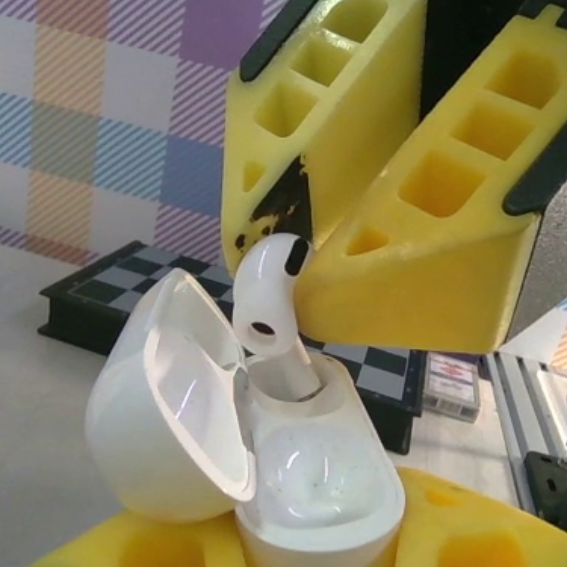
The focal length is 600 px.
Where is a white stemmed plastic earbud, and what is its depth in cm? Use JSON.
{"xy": [268, 298], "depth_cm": 9.3}
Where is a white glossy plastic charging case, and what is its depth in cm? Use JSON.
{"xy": [312, 504], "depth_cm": 7.0}
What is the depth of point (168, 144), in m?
0.716
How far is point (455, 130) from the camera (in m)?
0.096
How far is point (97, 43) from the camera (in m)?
0.687
